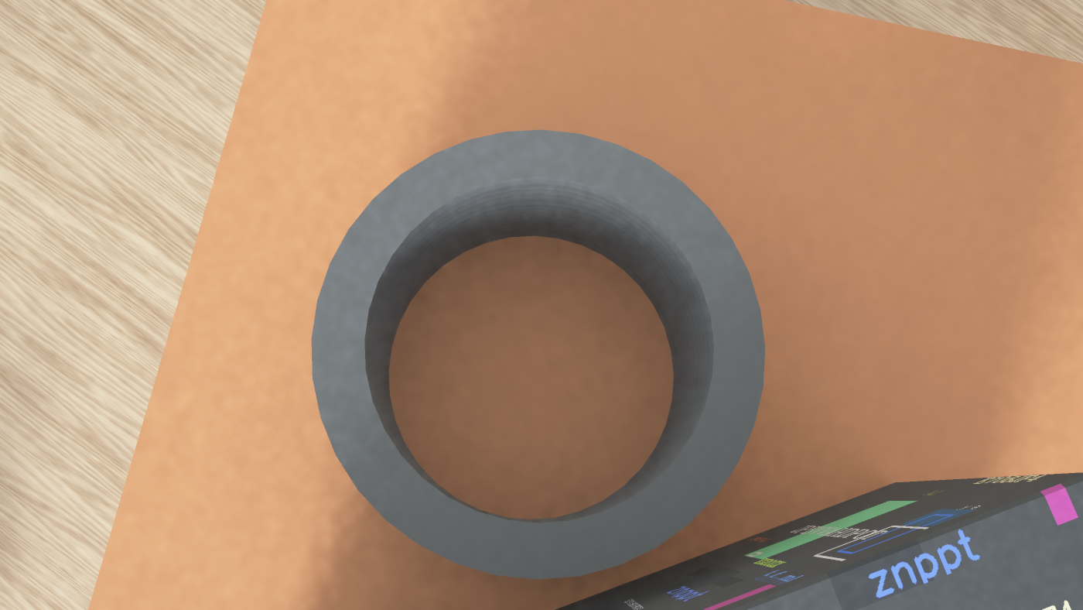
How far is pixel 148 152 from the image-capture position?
2.400ft

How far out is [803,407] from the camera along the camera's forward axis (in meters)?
0.26

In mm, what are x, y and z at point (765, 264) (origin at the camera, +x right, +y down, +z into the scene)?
(62, -11, 263)

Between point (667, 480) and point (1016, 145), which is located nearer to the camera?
point (667, 480)

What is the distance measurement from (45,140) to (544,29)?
59.7cm

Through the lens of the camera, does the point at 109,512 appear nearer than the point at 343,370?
No

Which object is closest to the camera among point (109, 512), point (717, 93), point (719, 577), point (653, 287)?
point (719, 577)

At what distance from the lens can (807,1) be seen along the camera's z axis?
0.79 meters

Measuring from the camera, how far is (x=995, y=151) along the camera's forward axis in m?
0.27

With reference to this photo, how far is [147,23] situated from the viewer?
0.75 meters

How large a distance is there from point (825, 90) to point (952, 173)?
0.04 m

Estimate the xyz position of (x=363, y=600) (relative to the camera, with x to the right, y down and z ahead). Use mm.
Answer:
(-45, 74, 239)

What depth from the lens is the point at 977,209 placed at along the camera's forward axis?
0.882 ft

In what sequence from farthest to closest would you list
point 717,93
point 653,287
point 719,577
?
point 717,93 → point 653,287 → point 719,577

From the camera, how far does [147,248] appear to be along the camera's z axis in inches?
28.20

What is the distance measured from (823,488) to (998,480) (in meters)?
0.06

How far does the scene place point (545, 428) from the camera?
250 millimetres

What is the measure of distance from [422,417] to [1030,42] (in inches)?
28.97

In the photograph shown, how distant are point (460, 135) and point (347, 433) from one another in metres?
0.10

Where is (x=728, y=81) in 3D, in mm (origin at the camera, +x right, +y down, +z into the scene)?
(54, -64, 273)

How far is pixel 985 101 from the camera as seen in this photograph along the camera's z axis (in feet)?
0.91

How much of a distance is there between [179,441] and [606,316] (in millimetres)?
116
